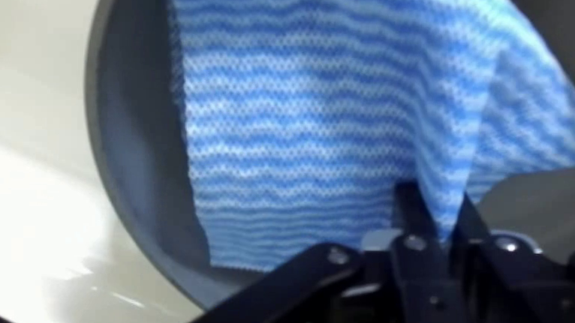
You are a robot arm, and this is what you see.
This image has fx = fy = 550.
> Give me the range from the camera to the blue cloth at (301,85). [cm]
17.0cm
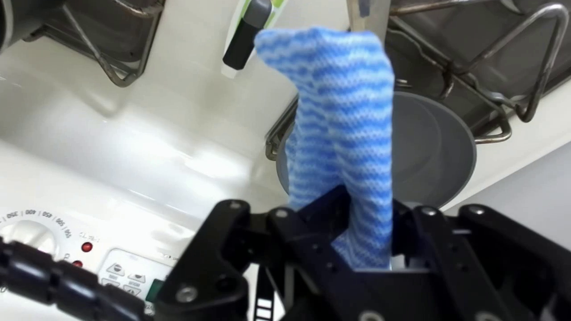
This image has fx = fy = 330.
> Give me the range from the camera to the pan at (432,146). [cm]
37.1cm
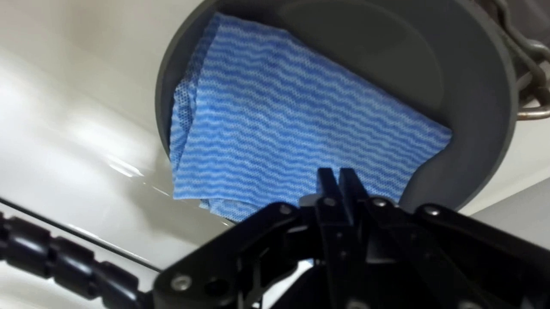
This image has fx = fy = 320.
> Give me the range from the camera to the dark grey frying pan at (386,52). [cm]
19.4cm
